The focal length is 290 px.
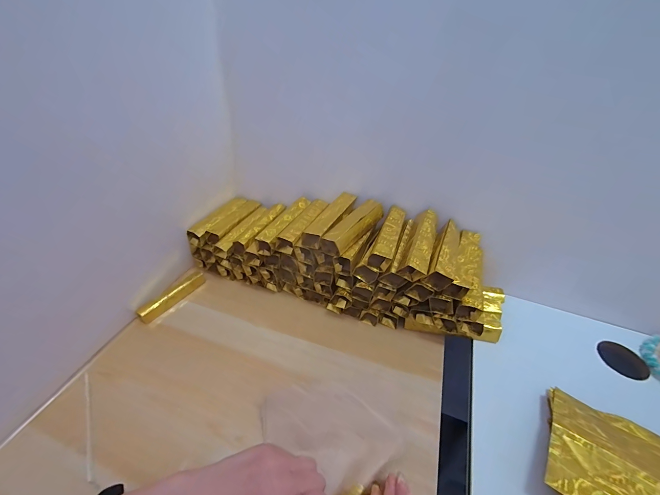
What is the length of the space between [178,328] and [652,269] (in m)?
0.95

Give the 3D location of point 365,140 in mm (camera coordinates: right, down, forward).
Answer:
(130, -398, 1074)

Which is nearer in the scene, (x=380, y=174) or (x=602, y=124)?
(x=602, y=124)

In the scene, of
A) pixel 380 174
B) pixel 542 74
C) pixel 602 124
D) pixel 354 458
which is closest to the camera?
pixel 354 458

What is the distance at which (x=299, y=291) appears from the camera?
0.49 meters

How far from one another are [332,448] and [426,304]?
21.1 cm

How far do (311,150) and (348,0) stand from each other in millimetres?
429

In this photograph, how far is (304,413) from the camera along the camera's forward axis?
1.092 ft

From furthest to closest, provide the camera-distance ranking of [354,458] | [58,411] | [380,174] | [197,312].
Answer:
[380,174], [197,312], [58,411], [354,458]

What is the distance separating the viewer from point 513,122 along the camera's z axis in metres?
0.93

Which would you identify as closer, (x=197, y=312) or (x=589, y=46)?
(x=197, y=312)

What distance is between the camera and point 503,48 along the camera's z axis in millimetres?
886

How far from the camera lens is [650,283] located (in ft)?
2.04

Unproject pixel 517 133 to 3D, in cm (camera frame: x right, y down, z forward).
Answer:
(60.6, -36.8, 93.3)

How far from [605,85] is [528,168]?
256mm

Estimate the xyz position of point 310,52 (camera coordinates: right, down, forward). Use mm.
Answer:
(-58, -575, 854)

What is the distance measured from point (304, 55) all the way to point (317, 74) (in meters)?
0.07

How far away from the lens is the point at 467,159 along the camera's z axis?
1044 mm

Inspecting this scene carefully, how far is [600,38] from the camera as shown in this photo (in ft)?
2.49

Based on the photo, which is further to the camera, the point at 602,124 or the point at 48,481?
the point at 602,124

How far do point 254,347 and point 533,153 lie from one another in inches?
39.49

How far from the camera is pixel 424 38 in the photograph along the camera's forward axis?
3.037 ft

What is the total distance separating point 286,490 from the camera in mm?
249
